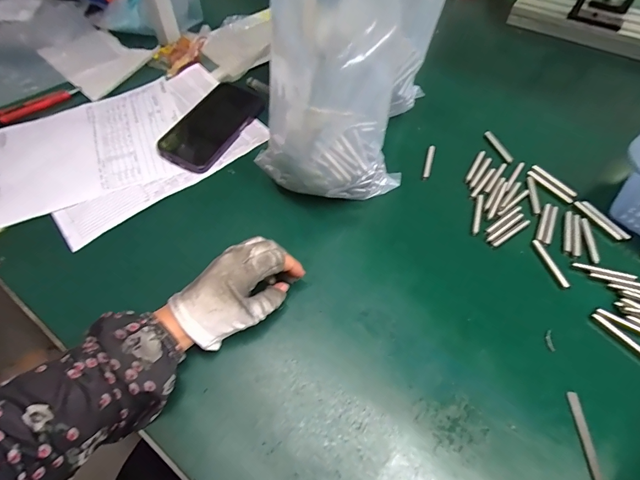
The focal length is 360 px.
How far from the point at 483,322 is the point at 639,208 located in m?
0.213

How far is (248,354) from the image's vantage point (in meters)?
0.334

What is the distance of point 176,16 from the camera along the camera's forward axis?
63.3 centimetres

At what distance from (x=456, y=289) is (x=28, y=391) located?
1.250ft

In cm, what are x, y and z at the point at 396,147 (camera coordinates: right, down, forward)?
(10.2, -12.5, 49.4)

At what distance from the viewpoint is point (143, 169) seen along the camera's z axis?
1.496 ft

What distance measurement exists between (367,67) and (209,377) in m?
0.299

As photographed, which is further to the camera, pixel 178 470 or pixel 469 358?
pixel 469 358

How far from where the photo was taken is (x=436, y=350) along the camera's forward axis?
1.120 feet

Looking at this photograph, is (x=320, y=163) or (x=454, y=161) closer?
(x=320, y=163)

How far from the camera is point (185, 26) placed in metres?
0.662

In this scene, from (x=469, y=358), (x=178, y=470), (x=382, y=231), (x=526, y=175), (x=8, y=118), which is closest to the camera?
(x=178, y=470)

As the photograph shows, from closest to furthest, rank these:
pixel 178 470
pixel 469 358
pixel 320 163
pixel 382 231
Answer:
pixel 178 470
pixel 469 358
pixel 320 163
pixel 382 231

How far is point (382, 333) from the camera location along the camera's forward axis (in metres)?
0.351

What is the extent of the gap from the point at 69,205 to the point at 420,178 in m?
0.444

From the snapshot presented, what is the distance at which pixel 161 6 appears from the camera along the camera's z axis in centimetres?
59.6

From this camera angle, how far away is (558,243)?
0.414 metres

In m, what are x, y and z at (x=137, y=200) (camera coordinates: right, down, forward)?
(-0.226, -0.049, 0.428)

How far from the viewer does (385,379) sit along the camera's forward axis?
12.89 inches

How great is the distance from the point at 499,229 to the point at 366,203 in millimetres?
150

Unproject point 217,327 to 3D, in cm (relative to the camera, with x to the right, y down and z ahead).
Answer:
(-9.1, 7.7, 31.0)

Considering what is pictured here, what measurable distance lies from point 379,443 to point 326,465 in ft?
0.155

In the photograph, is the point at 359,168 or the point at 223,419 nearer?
the point at 223,419
